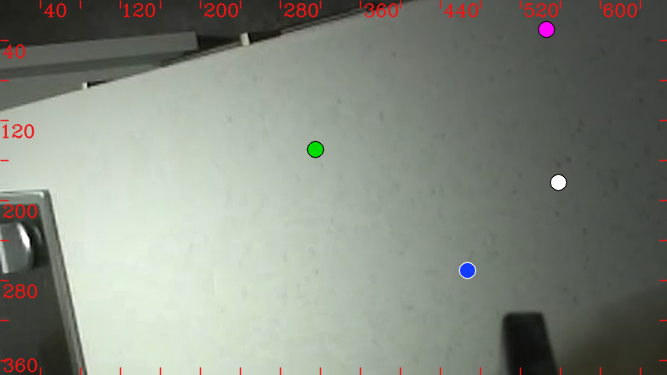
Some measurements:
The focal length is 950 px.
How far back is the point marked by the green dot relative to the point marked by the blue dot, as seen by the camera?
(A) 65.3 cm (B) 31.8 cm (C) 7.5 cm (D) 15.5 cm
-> (C) 7.5 cm
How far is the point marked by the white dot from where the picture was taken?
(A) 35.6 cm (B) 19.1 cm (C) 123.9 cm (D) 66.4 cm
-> (A) 35.6 cm
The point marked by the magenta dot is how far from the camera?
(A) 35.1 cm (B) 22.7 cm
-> (A) 35.1 cm
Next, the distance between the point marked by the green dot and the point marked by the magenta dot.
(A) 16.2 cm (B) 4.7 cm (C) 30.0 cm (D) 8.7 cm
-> (A) 16.2 cm
